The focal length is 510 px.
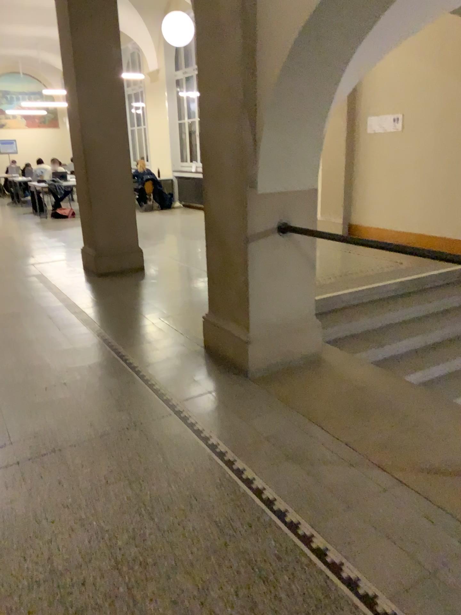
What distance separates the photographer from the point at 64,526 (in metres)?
2.01

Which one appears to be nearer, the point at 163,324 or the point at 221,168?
the point at 221,168

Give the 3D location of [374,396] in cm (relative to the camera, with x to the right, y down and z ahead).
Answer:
(84, 56, 296)

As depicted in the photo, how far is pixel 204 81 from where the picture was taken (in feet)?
10.5

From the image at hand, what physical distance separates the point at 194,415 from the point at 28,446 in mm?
862

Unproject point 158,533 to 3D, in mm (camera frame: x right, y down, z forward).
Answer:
(-273, 893, 1955)

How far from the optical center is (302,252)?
3.29m

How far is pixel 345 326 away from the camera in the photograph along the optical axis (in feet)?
15.5

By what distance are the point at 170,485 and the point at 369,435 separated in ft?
3.37

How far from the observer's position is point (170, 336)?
4004mm

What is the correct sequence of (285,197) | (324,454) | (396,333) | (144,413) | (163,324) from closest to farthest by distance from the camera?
(324,454) → (144,413) → (285,197) → (163,324) → (396,333)

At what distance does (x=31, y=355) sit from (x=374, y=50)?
9.87 feet

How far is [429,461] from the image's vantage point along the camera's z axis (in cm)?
233

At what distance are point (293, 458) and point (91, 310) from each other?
9.25ft

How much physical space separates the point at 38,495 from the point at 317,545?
120cm

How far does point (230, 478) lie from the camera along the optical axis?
2256 mm

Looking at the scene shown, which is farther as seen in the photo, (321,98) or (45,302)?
(45,302)

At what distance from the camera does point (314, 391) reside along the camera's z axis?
305 cm

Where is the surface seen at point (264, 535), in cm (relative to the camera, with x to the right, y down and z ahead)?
(13, 89, 192)

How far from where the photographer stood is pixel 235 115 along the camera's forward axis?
2.88 metres

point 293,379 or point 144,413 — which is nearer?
point 144,413

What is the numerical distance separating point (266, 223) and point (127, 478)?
1.65 metres

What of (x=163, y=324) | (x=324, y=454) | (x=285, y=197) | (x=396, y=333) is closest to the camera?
(x=324, y=454)
